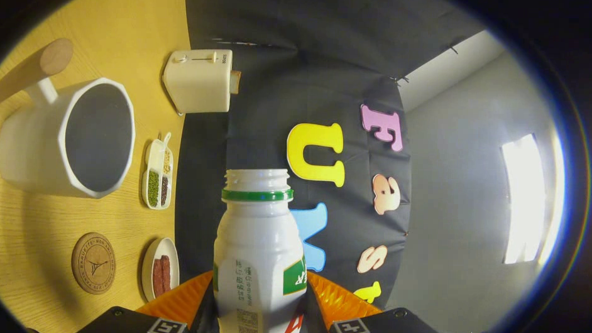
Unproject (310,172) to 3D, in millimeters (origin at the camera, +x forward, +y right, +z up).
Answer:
(978, 71, -31)

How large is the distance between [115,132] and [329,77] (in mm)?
1305

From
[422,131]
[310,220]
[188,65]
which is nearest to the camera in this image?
[188,65]

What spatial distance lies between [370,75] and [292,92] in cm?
74.3

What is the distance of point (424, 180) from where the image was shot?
1.979 metres

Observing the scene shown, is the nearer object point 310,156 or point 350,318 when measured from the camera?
point 350,318

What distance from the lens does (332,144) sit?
1.078 metres

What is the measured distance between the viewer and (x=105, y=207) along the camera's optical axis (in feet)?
0.693

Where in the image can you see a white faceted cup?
(65, 136)

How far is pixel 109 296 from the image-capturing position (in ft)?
0.470

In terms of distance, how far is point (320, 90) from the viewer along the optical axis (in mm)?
1151

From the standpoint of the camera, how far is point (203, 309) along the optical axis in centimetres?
7.2

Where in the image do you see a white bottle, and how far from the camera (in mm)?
(259, 266), 86 mm

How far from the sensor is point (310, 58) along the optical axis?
118.5cm

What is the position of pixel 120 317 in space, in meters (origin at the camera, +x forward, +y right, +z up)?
(0.037, -0.071, -0.071)

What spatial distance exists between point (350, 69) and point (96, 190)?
155.5cm

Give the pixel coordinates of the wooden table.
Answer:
(31, 234)

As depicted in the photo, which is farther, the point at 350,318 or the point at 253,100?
the point at 253,100

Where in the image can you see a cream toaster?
[199, 80]

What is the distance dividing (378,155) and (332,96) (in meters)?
0.484

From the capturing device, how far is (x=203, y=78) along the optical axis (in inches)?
20.07

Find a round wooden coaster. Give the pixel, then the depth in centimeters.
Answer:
[93,263], 14.2 centimeters
